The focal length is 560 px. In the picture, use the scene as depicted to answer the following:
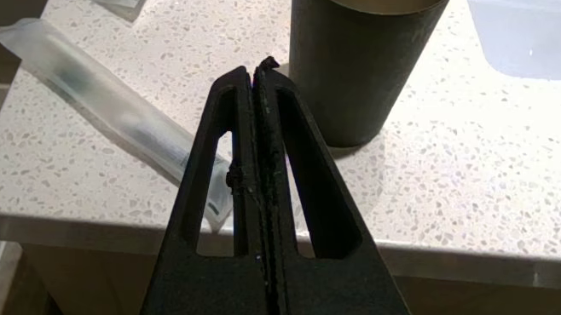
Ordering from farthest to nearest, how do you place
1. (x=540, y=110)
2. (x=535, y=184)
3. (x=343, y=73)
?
(x=540, y=110), (x=535, y=184), (x=343, y=73)

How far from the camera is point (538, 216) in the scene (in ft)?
1.061

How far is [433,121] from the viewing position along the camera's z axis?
35.4 centimetres

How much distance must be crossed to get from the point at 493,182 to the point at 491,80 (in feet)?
0.265

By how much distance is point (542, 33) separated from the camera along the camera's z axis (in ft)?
2.055

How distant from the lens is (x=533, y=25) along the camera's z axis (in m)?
0.634

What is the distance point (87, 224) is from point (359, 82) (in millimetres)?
163

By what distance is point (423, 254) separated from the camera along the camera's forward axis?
30.9cm

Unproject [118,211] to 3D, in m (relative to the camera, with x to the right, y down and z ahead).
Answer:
(-0.090, 0.030, 0.298)

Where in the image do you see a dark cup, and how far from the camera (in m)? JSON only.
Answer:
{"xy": [367, 21], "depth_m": 0.244}

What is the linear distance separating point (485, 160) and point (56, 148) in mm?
252

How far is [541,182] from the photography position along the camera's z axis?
335 mm

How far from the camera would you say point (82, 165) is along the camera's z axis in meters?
0.311

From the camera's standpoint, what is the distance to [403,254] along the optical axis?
1.016 ft

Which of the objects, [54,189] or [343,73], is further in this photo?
[54,189]

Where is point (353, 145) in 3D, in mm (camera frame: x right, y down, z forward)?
(41, -8, 334)

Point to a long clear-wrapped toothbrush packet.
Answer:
(111, 107)

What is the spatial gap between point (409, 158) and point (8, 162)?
235 mm

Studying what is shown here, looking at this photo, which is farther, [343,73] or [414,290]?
[414,290]
